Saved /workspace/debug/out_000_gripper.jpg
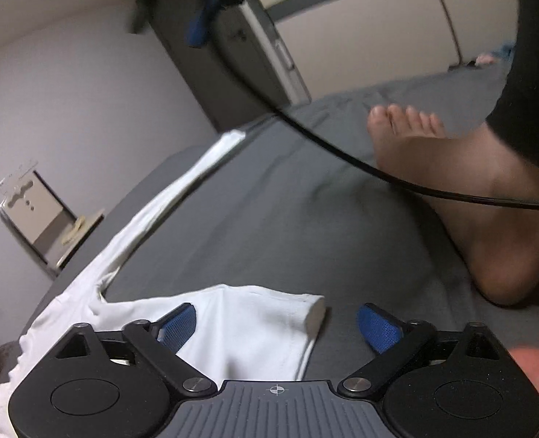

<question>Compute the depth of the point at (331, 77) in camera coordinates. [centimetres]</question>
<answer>176</answer>
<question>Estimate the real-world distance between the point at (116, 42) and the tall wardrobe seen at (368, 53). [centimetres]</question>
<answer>225</answer>
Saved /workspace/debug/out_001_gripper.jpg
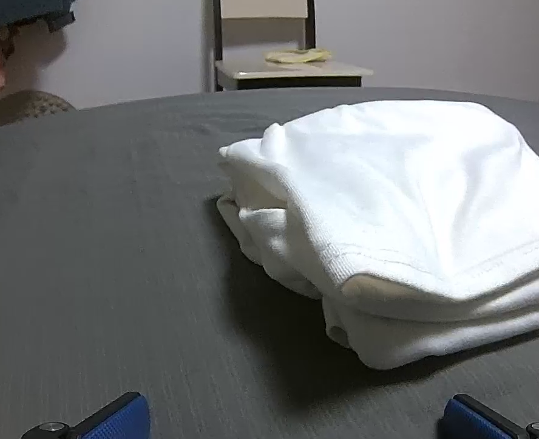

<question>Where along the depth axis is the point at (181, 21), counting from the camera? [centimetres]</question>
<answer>163</answer>
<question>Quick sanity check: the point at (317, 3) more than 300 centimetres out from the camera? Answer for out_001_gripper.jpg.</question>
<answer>No.</answer>
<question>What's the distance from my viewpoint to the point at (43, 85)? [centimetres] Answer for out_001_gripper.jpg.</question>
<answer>154</answer>
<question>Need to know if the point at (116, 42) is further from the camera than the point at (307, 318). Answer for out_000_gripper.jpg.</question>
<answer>Yes.</answer>
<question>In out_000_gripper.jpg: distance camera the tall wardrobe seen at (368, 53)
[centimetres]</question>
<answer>151</answer>
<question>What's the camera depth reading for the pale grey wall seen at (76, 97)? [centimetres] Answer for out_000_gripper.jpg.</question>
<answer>166</answer>
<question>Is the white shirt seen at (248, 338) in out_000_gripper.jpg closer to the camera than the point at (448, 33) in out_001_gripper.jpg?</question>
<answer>Yes.</answer>
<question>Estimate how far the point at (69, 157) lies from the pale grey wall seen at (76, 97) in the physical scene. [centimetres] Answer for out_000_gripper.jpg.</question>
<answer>53</answer>
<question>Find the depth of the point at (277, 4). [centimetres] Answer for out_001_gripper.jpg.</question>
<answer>165</answer>
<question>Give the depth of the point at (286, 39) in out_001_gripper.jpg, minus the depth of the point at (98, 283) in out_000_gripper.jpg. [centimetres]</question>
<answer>138</answer>
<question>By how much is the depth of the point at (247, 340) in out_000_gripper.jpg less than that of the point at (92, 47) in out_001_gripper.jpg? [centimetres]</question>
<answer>138</answer>
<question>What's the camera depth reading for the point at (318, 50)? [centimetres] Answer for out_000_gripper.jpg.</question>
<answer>165</answer>
